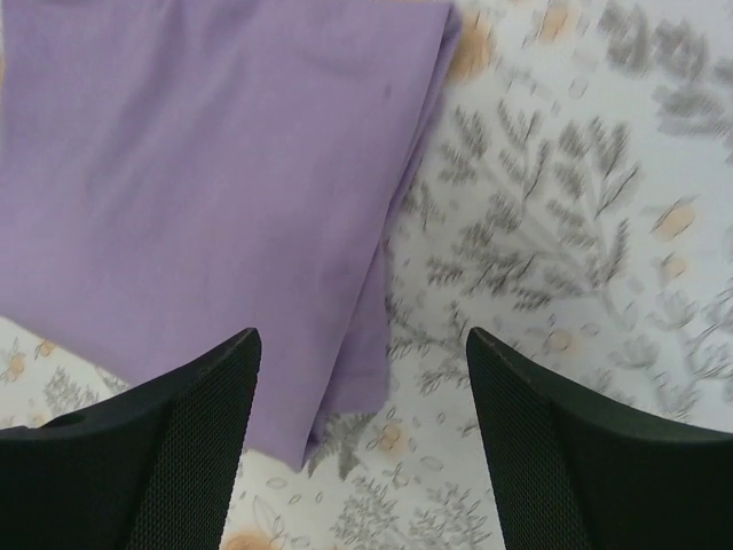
For this image, determine the depth of the surface at (149, 307). (Unit: centimetres) Just the number.
26.7
Where along the depth axis is the surface at (441, 432), counting from the camera (centimetres)? Just the number.
22.0
What's the depth to the surface at (144, 403) (centimetres)? Just the number.
8.4
Estimate how far from the lens the surface at (227, 81) is. (Unit: centimetres) Just the number.
24.5
